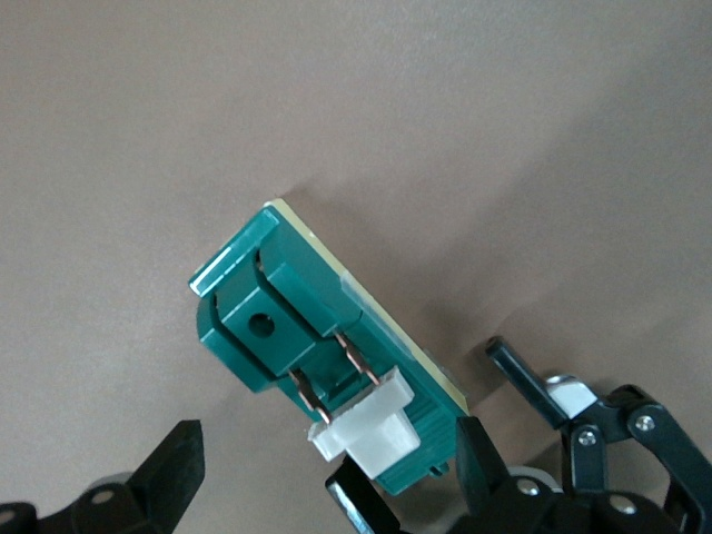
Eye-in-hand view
Prompt: Can you estimate how far the point at [485, 171] is from the lever near [367, 435] (inches)?
Response: 4.2 inches

Prompt: how far the point at [94, 282] from the point at [503, 249]
Report lengths in inches.
Response: 6.9 inches

Prompt: Length of the straight line joining the point at [530, 398] and the point at [409, 282] (inches)?
Response: 2.6 inches

Prompt: Is the point at [530, 398] more remote from the camera than the lever near [367, 435]? True or false?
Response: true

Prompt: What's the straight distance from the point at [91, 293] over to the point at [659, 396] (inches)?
Response: 9.9 inches

Prompt: What's the depth to the point at [503, 249] (inches)?
Response: 6.8 inches

Prompt: distance from camera to the point at [94, 282] (inches)?
Response: 7.4 inches

